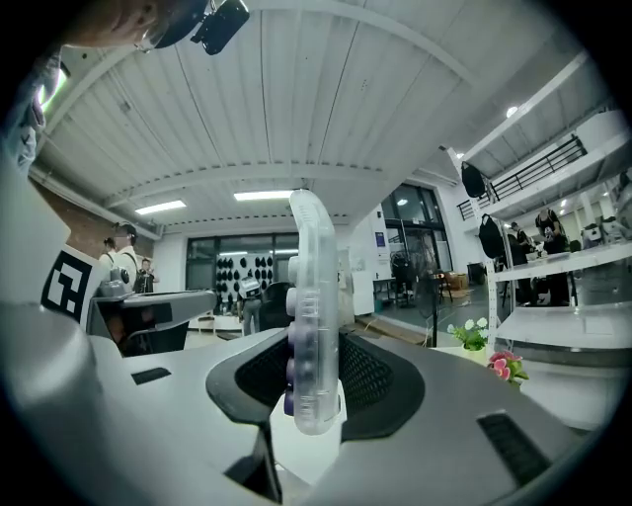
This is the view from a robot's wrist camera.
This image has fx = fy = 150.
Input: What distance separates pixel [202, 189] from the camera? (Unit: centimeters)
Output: 220.6 cm
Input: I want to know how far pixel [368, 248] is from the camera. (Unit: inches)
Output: 158.9 in
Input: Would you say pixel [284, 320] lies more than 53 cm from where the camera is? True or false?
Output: True
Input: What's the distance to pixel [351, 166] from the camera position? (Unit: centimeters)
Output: 218.5 cm
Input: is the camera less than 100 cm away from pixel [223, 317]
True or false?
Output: False
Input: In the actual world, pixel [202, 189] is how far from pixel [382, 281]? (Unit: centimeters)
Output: 455.9 cm
